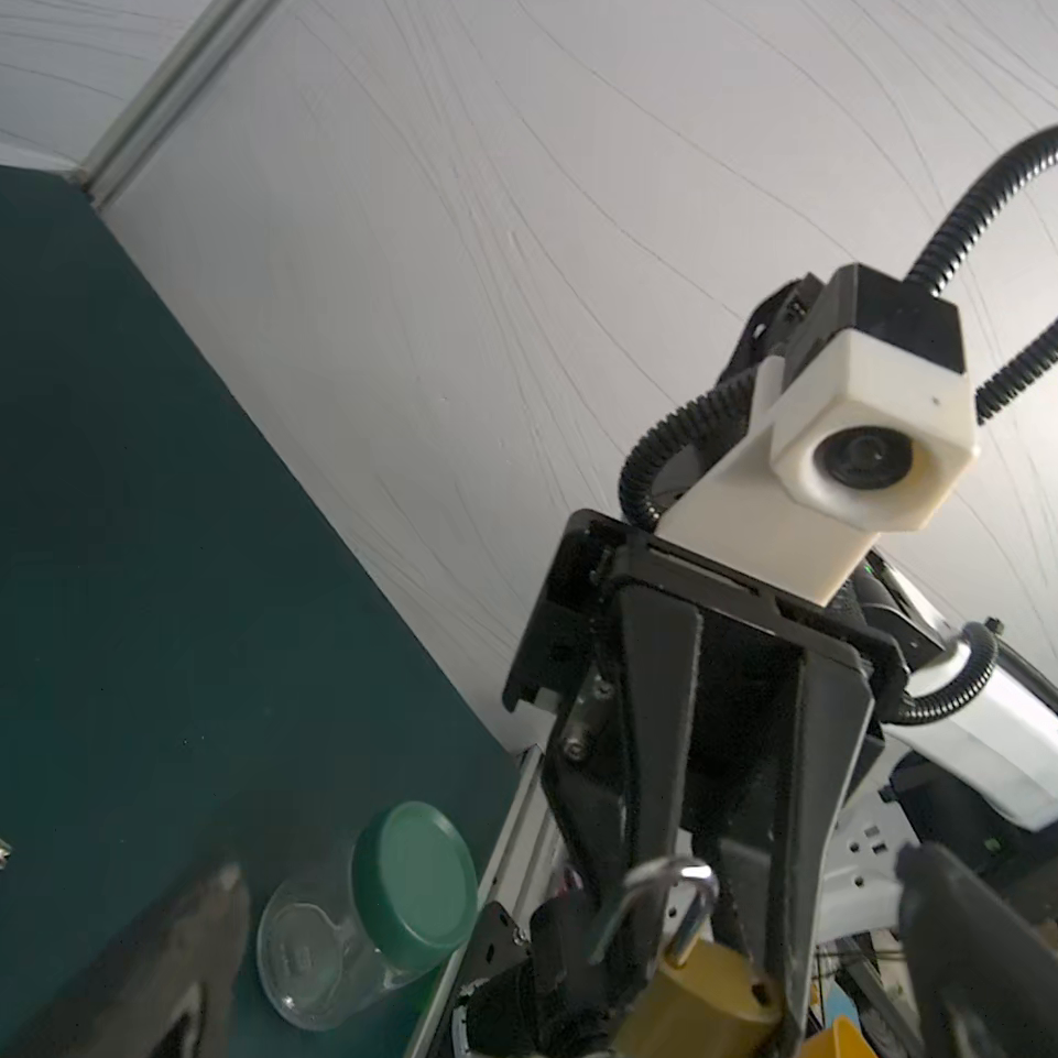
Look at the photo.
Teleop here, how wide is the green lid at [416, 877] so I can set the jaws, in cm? 7.8
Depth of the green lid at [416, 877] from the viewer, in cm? 42.2
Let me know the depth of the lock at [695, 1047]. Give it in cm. 6.3
